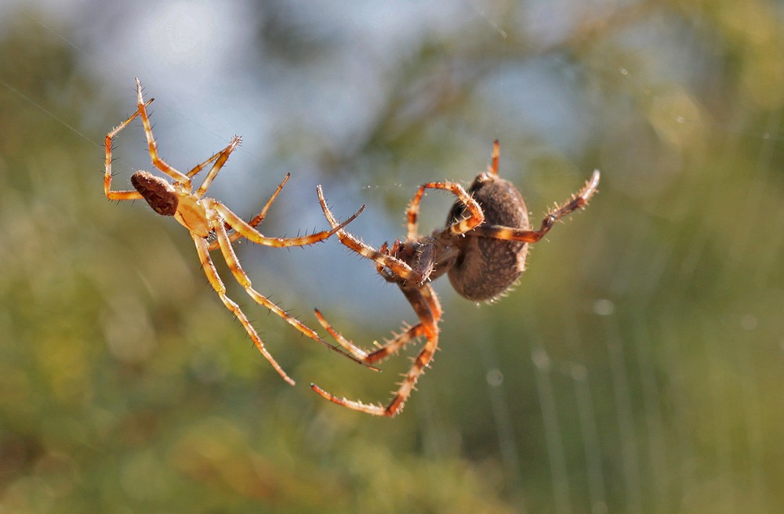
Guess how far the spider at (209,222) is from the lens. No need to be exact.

Looks like 8 centimeters.

